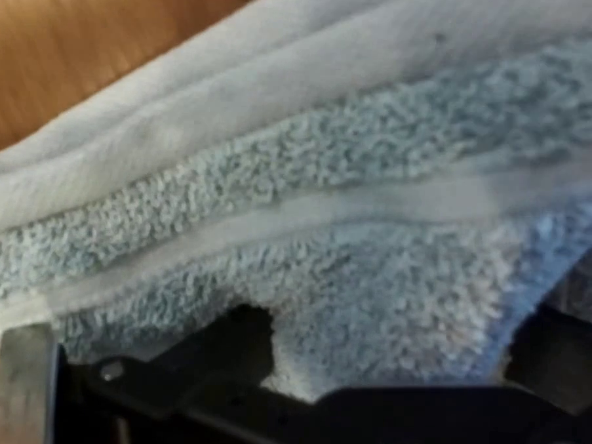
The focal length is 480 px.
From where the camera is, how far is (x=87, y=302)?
0.120 m

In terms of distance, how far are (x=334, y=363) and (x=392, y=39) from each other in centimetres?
7.8

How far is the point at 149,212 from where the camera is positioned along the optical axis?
113 mm

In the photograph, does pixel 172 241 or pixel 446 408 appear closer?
pixel 446 408

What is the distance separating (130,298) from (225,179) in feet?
0.130

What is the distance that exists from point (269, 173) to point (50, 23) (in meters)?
0.056

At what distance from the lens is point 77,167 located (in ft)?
0.358

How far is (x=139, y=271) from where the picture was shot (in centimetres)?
11.9

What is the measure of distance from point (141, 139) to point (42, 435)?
61 millimetres

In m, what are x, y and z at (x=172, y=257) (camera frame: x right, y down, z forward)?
(-0.031, 0.009, 0.118)

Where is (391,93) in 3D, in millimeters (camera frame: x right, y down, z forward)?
(20, -27, 101)

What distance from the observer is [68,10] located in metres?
0.101

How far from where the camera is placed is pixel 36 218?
11.4 centimetres

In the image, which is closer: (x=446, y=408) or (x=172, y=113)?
(x=446, y=408)

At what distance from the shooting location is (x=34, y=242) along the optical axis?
115 mm

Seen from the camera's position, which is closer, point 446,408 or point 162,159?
point 446,408

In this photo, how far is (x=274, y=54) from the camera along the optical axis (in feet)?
0.331

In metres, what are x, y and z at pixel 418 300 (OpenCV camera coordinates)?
(0.029, 0.018, 0.112)

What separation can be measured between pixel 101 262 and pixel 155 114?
0.130ft

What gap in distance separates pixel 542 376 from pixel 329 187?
67 millimetres

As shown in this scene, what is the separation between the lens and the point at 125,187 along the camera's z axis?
4.42 inches
